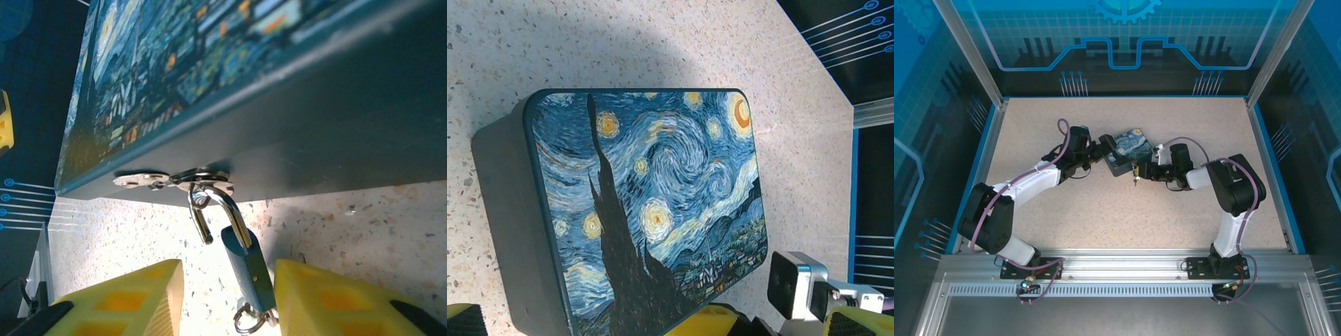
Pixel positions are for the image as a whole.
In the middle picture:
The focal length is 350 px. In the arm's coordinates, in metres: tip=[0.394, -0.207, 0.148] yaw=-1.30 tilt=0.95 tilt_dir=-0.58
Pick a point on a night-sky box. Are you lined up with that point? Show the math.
Night-sky box: pixel (647, 215)
Where the gripper would land if it went straight down: (473, 275)
Offset right in the image: about 0.057 m
Offset up in the image: about 0.033 m
Image right, in the arm's axes = (cos(yaw), sin(yaw)) = (cos(-1.30), sin(-1.30)) = (0.267, -0.964)
Image up, in the arm's axes = (-sin(yaw), cos(yaw)) = (0.964, 0.267)
Move = offset right * image right + offset up * image up = 0.057 * (0.267, -0.964) + 0.033 * (0.964, 0.267) = (0.047, -0.046) m
New position = tip + move = (0.394, -0.207) + (0.047, -0.046) = (0.441, -0.253) m
Distance to move = sqrt(0.047^2 + (-0.046)^2) = 0.066 m
Lined up (within 0.02 m)? 0.066 >= 0.02, so no
